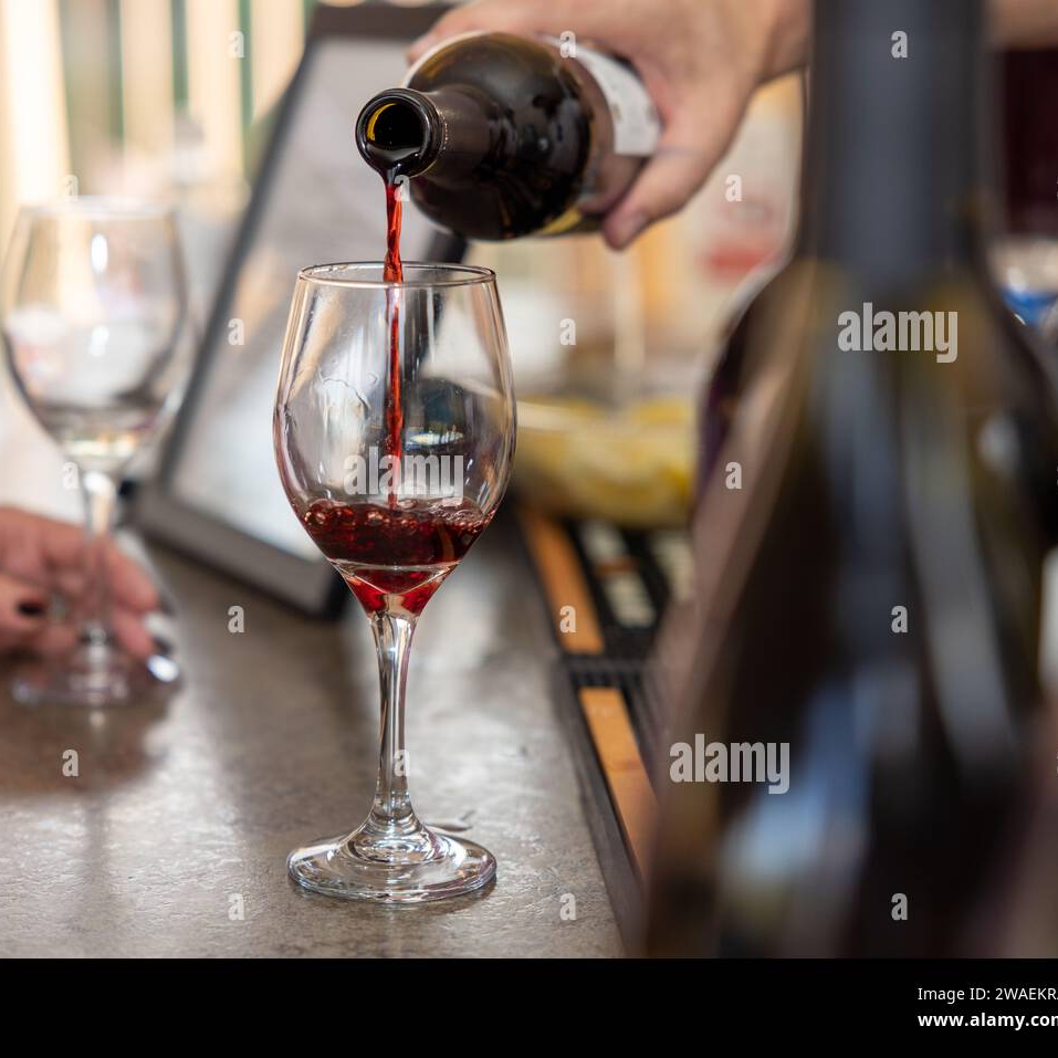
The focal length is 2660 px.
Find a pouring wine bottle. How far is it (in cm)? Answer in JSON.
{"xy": [510, 134], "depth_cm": 89.9}
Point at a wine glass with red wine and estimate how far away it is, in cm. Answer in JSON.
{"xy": [395, 509], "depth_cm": 77.1}
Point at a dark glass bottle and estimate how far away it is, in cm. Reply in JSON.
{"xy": [943, 252], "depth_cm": 49.4}
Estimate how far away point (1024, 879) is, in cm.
47.4
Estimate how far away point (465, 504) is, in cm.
77.9
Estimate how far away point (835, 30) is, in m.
0.488
